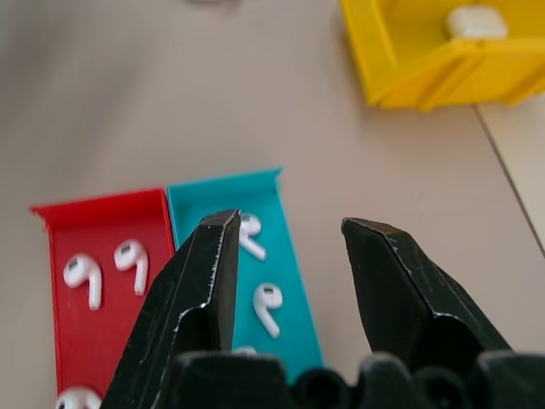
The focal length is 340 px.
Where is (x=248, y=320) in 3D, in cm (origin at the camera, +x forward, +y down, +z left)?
(20.6, 7.1, 1.2)

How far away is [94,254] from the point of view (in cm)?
20.2

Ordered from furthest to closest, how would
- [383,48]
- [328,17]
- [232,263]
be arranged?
[328,17] → [383,48] → [232,263]

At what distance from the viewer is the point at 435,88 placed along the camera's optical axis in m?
0.259

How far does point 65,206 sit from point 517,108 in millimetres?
363

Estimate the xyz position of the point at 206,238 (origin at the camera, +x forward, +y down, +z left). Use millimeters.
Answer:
(74, 7, 14)

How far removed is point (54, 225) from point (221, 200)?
0.102 metres

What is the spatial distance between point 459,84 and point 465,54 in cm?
4.1

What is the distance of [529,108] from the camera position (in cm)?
29.8

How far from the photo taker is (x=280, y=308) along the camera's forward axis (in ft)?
0.686

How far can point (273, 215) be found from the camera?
0.744 ft

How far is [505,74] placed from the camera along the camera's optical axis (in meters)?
0.260

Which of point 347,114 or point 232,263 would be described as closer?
point 232,263

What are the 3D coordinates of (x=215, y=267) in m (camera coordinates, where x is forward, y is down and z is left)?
(0.066, 0.013, 0.010)

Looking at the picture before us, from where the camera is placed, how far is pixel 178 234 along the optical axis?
0.688 ft

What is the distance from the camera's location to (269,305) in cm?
20.5

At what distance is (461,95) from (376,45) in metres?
0.089

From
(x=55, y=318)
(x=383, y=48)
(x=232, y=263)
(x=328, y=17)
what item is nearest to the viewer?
(x=232, y=263)

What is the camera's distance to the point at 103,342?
18.8cm

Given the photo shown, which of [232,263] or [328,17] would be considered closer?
[232,263]

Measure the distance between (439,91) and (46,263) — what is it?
0.981 feet

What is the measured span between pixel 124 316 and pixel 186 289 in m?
0.156

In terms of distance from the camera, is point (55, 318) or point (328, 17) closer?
point (55, 318)
